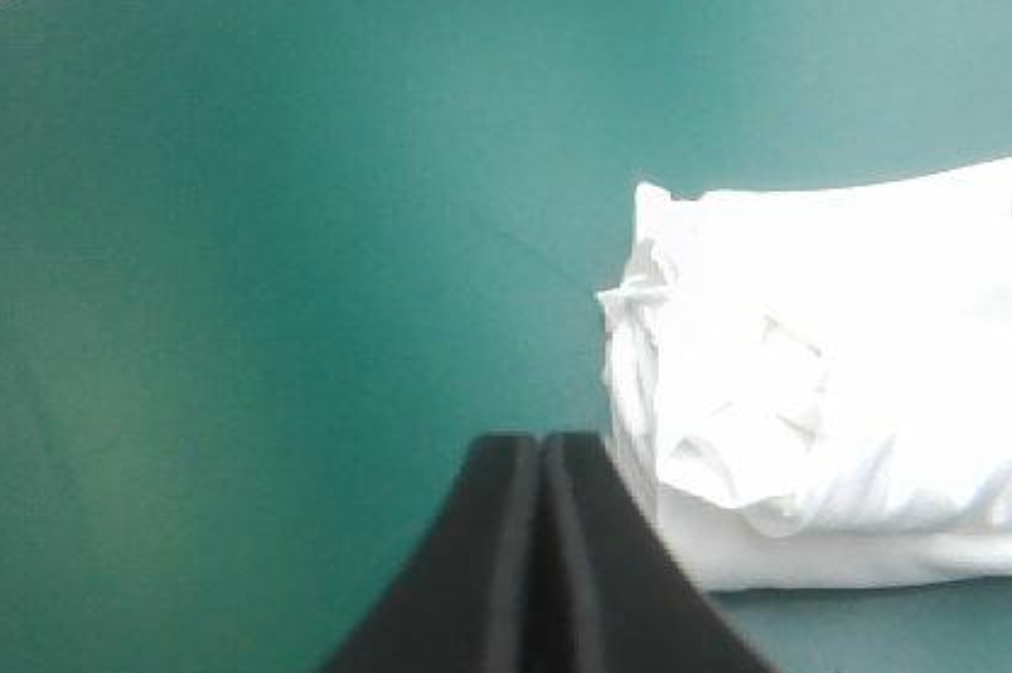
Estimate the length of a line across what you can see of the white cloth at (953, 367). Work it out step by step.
True span ≈ 15.8 cm
Opposite edges: (939, 176), (969, 574)
Span in pixels = √((969 - 939)² + (574 - 176)²) = 399 px
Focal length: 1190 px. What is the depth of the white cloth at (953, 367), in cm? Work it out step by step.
Distance from the camera = focal length · true span / span in pixels = 1190 · 15.8 / 399 = 47.1 cm
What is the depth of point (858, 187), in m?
0.50
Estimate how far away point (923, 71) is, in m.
0.53
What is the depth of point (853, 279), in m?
0.47
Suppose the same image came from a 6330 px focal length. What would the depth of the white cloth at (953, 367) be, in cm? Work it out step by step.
Distance from the camera = focal length · true span / span in pixels = 6330 · 15.8 / 399 = 250.7 cm
